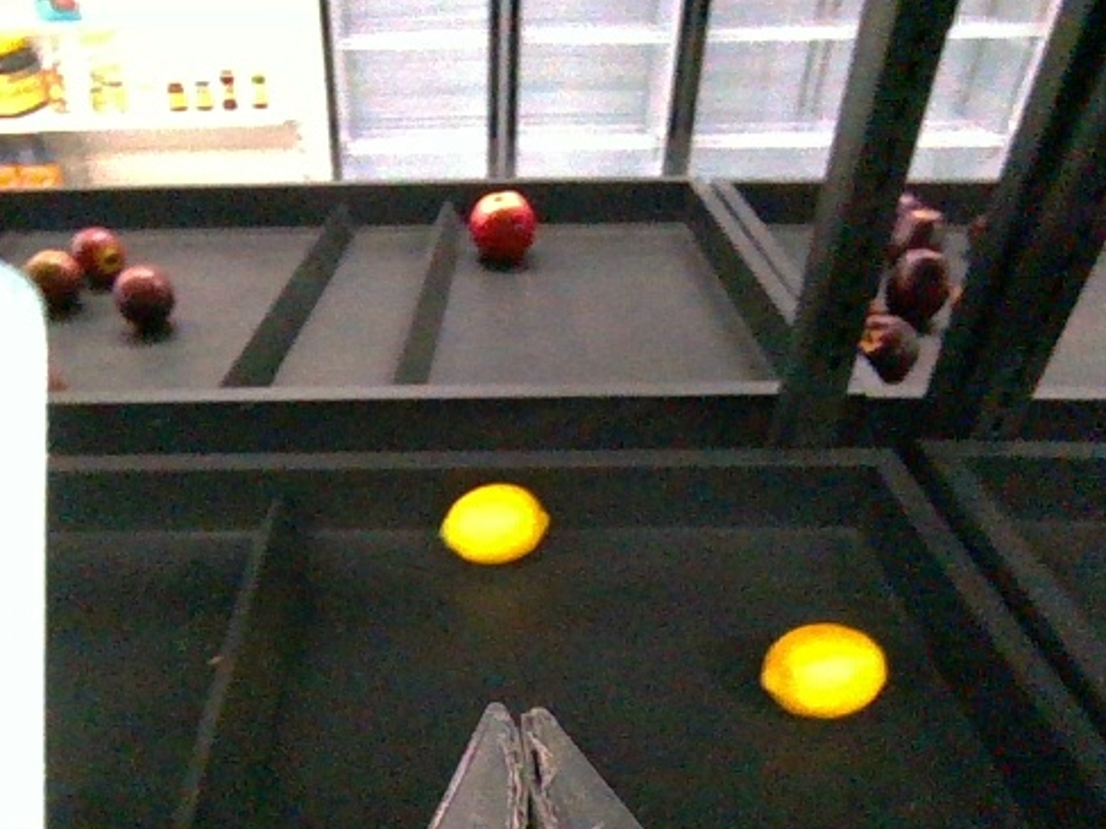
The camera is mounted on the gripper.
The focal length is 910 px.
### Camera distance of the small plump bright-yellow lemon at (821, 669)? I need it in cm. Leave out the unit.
61.3

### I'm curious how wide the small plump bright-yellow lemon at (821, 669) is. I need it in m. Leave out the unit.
0.084

